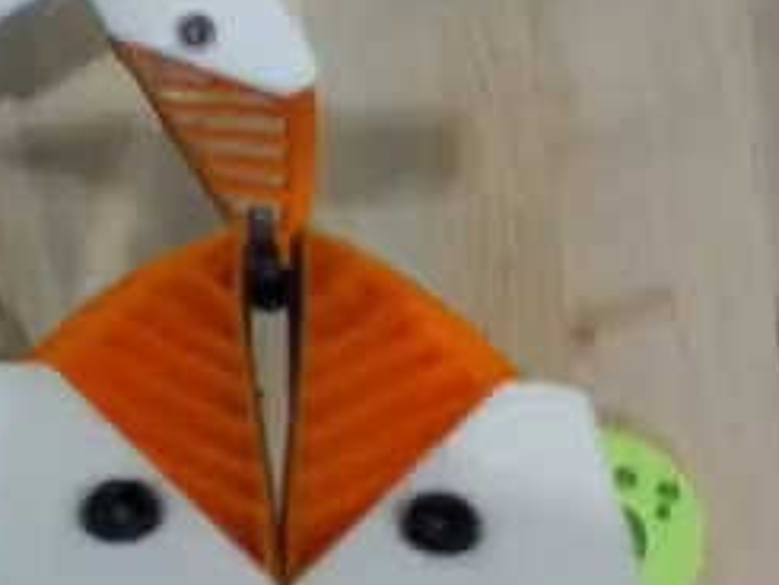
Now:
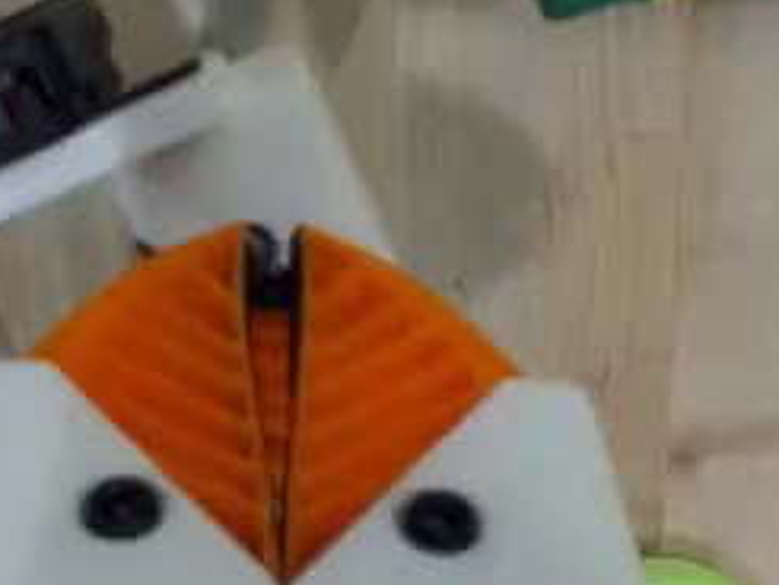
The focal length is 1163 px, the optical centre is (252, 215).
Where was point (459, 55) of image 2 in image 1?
[343, 3]
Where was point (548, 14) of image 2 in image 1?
out of view
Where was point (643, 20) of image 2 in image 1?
out of view
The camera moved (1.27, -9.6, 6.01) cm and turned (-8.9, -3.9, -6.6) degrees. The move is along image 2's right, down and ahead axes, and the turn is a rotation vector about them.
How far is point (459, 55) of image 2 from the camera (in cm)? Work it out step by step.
Same point in image 1: (343, 3)
Lens distortion: small
Corrected for the turn = (343, 3) rotated by (8.9, 3.9, 6.6) degrees = (464, -176)
Parallax in y = -176 - 55 = -231 px
Pixels from centre = -176 - 215 = -391 px
Depth = (focal length * move down - pixels from centre * move ahead) / parallax = (1163 * (-9.6) - (-391) * 6.01) / (-231) = (-11164.8 - (-2349.91)) / (-231) = -8814.89 / (-231) = 38.2 cm
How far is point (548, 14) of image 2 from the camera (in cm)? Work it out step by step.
Same point in image 1: out of view, so can't triangulate
Estimated depth ~ 36.9 cm
